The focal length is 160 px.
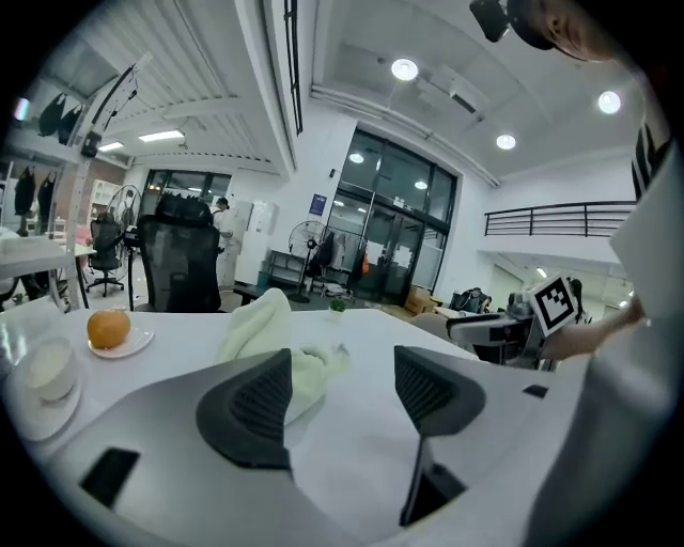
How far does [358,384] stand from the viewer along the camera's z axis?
0.948 ft

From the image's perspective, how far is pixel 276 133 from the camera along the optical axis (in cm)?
166.6

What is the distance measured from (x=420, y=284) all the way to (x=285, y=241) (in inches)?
144.01

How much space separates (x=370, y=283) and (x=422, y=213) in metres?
2.404

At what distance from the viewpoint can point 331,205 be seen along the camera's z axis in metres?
3.362

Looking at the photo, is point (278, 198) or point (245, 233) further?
point (278, 198)

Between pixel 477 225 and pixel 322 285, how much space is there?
4863 millimetres

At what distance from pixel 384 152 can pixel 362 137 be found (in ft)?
2.290

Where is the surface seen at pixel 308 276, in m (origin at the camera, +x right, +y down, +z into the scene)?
(-0.705, 0.063, 3.365)

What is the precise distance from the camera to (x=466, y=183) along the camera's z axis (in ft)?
12.226

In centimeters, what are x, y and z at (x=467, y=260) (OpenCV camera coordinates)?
(367.4, -38.2, 401.2)

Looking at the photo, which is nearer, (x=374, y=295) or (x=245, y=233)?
(x=245, y=233)

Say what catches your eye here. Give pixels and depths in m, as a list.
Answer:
- towel (267, 331): 0.213 m

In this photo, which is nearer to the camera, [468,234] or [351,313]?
[351,313]

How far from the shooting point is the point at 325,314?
615 mm

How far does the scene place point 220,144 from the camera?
2250 millimetres

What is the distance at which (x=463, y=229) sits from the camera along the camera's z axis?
387.5 centimetres

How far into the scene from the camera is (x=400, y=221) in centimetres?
395.3
